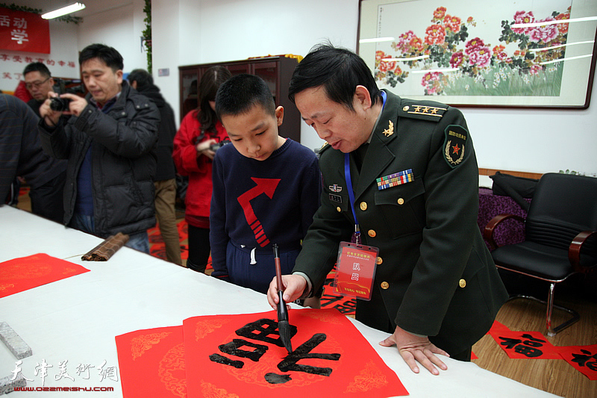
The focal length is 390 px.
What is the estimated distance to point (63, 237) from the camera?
5.62ft

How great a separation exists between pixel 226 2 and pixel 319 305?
477 cm

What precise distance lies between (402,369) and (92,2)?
27.4ft

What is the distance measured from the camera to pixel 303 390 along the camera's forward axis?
75cm

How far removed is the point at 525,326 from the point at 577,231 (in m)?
0.71

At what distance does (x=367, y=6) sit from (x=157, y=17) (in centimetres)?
307

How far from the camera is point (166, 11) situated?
16.9ft

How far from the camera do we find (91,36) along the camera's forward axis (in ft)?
25.0

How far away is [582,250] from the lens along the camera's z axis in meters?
2.40

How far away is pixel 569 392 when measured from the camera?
5.64 feet

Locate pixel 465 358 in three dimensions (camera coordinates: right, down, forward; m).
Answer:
(0.44, 0.42, 1.03)

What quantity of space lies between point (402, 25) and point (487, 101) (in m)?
1.06

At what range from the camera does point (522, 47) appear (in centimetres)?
302

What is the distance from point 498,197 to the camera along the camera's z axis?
112 inches

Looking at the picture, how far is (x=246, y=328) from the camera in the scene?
0.97 meters

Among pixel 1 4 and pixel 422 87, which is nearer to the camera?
pixel 422 87

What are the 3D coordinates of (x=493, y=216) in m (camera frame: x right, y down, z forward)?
(1.45, 0.13, 2.87)

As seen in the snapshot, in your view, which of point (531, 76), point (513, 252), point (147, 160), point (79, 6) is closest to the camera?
point (147, 160)

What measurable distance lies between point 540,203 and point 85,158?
2.84 metres

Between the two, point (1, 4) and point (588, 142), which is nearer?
point (588, 142)

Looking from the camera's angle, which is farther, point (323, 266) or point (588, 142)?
point (588, 142)

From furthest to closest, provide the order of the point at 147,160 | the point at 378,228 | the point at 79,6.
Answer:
1. the point at 79,6
2. the point at 147,160
3. the point at 378,228

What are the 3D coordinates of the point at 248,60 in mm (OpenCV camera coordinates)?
(-544, -1490, 4176)
